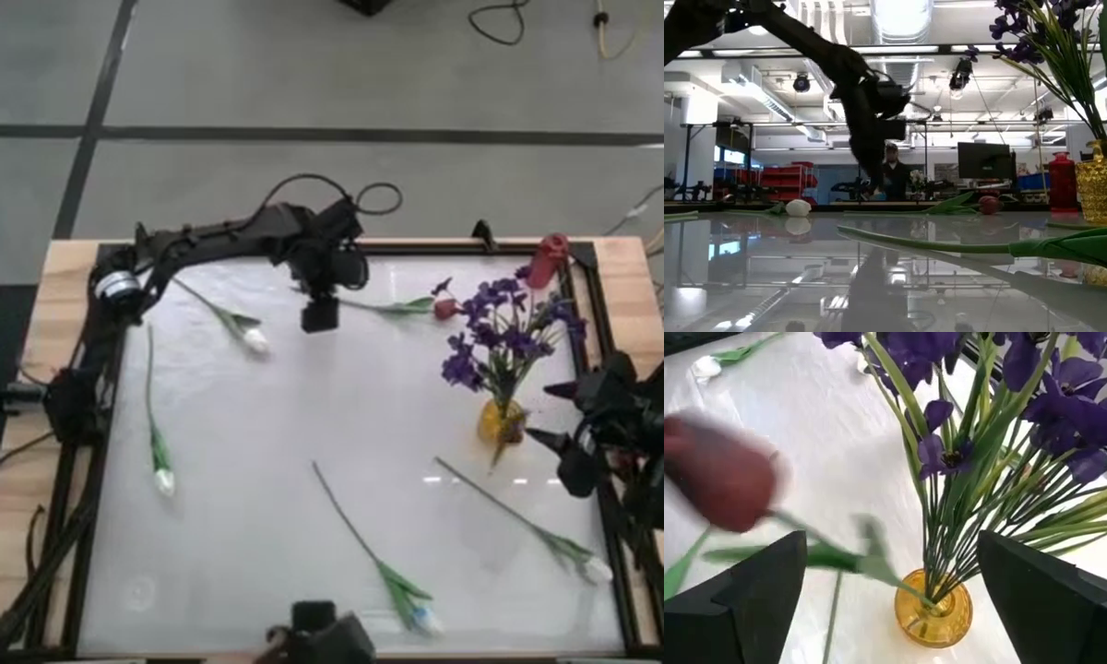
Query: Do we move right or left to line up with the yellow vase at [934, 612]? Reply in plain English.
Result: Right, judging by the image.
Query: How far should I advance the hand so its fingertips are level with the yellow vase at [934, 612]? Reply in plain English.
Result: Approximately 4.8 in.
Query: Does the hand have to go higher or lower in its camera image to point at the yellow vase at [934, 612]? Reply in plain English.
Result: That's a move down.
